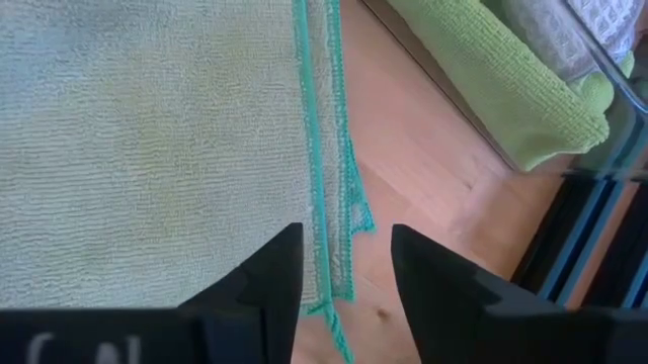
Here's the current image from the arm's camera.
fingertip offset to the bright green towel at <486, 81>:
Right by 7 centimetres, up by 5 centimetres, forward by 8 centimetres
